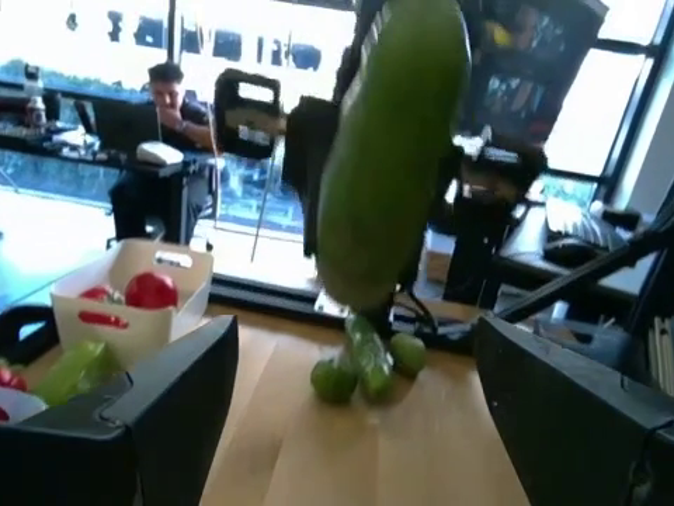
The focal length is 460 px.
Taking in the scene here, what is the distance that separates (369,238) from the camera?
171 millimetres

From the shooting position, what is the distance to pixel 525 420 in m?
0.084

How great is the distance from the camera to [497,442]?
1.619 feet

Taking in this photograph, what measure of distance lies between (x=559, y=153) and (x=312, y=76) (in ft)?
5.884

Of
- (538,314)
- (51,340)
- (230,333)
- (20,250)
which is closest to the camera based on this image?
(230,333)

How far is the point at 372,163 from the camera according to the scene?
0.505 ft

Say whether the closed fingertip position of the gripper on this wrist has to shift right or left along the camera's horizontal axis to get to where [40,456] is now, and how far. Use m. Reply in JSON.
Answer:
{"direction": "left", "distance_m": 0.033}

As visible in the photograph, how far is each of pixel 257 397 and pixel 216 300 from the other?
21.8 cm

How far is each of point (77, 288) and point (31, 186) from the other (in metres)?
3.789

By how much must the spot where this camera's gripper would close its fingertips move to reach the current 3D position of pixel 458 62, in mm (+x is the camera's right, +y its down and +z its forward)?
(30, -77, 27)

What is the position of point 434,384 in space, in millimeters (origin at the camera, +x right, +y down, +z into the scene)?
(122, 166, 576)

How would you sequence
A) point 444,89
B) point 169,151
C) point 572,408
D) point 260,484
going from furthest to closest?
point 169,151
point 260,484
point 444,89
point 572,408

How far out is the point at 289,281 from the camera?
753mm

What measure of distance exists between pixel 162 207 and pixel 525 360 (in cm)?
247.0

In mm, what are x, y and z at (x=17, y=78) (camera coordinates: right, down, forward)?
(-2336, -1278, 3209)

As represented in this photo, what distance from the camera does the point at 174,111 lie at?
2312 millimetres

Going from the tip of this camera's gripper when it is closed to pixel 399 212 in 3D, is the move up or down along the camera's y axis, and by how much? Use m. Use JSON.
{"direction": "up", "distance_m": 0.034}

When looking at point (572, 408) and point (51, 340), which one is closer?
point (572, 408)

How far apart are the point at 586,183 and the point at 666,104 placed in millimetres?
704

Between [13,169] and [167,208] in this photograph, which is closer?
[167,208]

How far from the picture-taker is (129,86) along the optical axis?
10.600 feet

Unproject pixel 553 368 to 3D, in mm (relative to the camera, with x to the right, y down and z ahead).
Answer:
(36, 19, 76)

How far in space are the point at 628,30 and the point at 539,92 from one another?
238.9 cm

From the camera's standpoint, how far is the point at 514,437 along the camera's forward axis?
88 millimetres

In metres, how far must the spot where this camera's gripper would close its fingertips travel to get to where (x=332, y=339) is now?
0.533

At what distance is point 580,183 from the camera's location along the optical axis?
3292 millimetres

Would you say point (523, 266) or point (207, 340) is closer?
point (207, 340)
